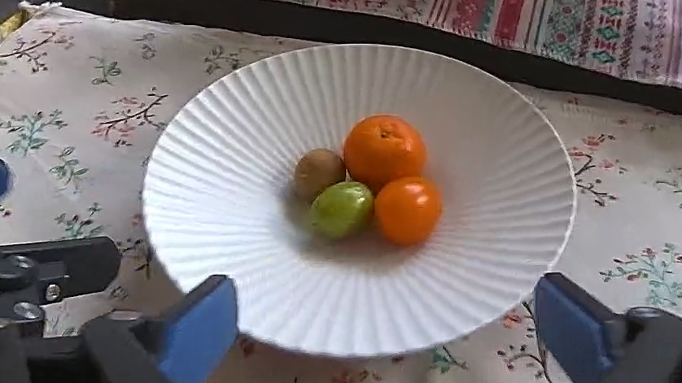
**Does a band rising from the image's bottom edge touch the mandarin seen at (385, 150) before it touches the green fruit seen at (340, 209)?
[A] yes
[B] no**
B

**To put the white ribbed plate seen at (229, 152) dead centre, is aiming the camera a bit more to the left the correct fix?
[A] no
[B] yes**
B

